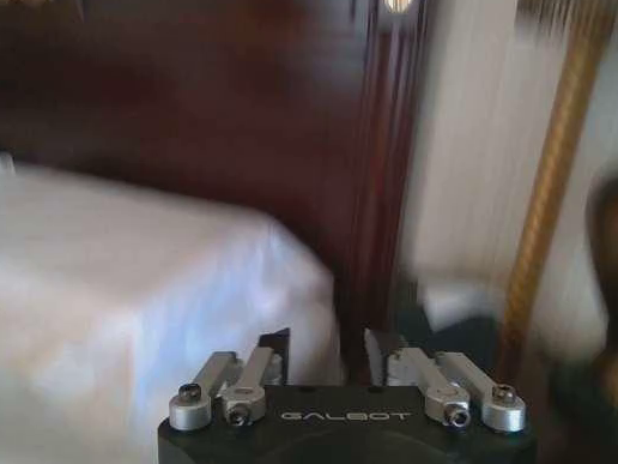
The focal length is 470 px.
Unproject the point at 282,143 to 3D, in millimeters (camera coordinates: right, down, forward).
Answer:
(-50, -164, 869)

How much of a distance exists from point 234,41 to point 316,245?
401mm

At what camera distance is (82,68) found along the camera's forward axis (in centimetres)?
99.2

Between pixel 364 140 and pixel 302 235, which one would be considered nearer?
pixel 364 140

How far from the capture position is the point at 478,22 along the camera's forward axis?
2.495 feet

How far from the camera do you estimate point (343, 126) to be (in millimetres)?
816

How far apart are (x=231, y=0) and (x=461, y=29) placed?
1.293 ft

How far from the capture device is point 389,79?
75.5 centimetres

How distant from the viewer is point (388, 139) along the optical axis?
796mm

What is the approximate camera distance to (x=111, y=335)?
1.663 ft

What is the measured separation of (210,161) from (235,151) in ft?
0.205

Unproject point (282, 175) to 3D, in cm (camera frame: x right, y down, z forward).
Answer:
(-5.1, -10.6, 89.0)

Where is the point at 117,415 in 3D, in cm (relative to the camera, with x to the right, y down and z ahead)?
(-19.7, 19.0, 48.0)

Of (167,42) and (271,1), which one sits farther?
(167,42)

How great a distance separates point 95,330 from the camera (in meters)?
0.509

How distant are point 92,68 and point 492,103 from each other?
2.613 ft

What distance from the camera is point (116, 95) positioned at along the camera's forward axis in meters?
0.977

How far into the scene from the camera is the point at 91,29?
950 mm

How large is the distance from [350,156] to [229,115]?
247mm

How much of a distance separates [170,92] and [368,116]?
402 millimetres

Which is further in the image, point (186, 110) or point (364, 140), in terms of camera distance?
point (186, 110)
